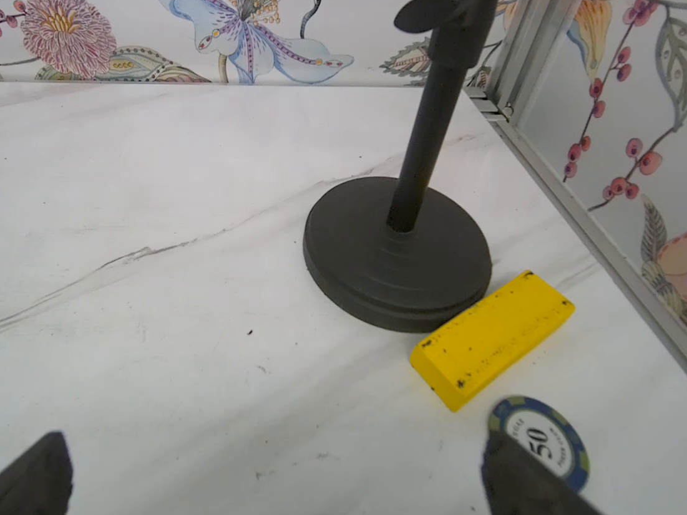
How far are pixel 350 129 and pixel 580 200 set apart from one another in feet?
0.728

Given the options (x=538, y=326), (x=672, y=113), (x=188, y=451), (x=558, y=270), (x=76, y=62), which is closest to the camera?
(x=188, y=451)

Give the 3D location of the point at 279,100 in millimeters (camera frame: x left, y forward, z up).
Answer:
(63, 385, 141)

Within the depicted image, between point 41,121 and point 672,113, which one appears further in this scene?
point 672,113

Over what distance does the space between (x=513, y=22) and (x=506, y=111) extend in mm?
85

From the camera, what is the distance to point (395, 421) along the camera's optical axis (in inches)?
7.96

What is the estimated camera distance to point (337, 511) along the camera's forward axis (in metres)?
0.174

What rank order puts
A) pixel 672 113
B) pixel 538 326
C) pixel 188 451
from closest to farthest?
pixel 188 451
pixel 538 326
pixel 672 113

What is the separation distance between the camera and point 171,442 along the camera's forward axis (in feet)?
0.576

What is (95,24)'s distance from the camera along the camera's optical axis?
36.4cm

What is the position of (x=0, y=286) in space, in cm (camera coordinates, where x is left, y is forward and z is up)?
(19.1, 20.6, -1.5)

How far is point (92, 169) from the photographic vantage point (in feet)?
0.923

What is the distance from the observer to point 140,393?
186 millimetres

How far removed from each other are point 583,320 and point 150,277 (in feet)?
0.804

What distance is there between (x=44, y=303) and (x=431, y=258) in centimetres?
21.6

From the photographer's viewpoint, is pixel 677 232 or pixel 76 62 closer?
pixel 677 232

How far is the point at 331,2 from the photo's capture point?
1.319 feet

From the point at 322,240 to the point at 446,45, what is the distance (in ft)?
0.385

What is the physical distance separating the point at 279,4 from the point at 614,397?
38.5cm

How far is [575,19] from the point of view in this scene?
1.366 ft

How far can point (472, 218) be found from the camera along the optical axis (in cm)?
30.8

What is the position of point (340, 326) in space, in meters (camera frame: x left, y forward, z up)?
(0.004, 0.231, -0.033)

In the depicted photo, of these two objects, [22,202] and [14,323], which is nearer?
[14,323]
